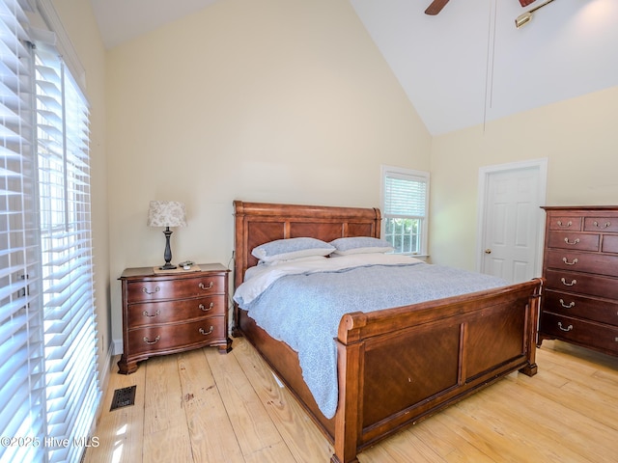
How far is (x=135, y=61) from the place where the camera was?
8.52ft

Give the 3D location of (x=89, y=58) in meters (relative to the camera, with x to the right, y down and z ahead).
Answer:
(-1.43, -1.13, 1.88)

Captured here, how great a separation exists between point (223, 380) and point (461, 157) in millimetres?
4146

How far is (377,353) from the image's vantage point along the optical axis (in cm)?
151

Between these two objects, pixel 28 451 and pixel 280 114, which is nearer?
pixel 28 451

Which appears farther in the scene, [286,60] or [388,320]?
[286,60]

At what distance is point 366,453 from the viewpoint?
159 centimetres

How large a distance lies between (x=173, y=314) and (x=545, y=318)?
352cm

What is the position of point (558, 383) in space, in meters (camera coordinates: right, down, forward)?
(1.96, 1.19, 2.28)

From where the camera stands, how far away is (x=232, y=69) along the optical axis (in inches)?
118

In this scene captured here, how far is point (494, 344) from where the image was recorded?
2.10 m

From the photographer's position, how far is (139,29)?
249 centimetres

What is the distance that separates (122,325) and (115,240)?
2.44 ft

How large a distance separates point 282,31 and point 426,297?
318cm

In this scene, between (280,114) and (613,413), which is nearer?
(613,413)

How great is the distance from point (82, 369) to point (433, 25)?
445 centimetres

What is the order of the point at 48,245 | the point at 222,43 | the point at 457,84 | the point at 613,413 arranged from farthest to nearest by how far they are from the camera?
the point at 457,84
the point at 222,43
the point at 613,413
the point at 48,245

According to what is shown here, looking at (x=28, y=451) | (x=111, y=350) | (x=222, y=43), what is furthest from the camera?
(x=222, y=43)

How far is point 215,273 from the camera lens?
2.59 meters

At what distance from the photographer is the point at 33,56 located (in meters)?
1.02

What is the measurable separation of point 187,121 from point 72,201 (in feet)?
5.56

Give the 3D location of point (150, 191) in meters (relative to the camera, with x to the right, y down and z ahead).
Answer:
(-1.48, -0.37, 2.70)

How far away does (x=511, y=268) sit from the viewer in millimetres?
3701
